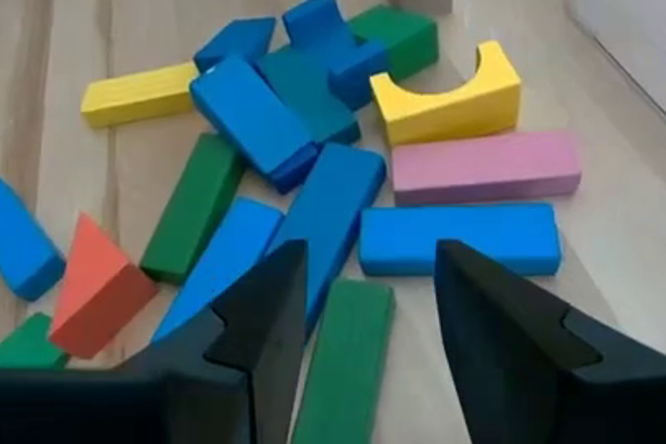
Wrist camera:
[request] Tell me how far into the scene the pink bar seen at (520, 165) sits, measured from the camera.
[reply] 0.220 meters
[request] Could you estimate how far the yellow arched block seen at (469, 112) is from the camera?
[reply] 0.234 meters
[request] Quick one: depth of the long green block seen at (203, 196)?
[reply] 0.250 meters
